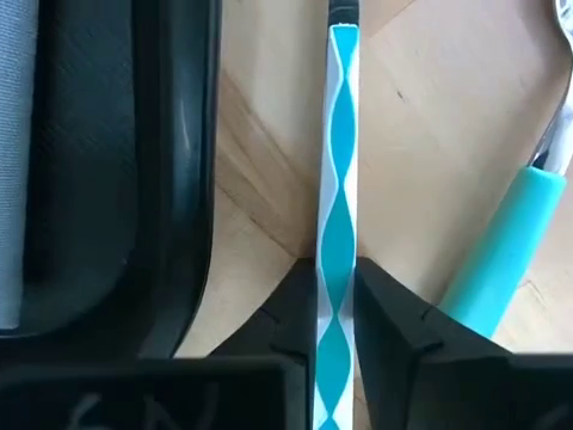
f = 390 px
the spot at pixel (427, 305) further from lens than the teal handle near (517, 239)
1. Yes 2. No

2. No

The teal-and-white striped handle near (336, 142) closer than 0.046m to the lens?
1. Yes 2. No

2. No

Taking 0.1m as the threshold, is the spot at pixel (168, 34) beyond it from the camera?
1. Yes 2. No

2. No

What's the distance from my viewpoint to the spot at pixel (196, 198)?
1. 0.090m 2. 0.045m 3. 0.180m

1. 0.090m

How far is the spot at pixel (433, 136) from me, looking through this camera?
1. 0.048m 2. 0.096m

2. 0.096m

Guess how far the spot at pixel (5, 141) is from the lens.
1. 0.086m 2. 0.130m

1. 0.086m

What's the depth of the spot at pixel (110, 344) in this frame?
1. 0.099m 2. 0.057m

1. 0.099m

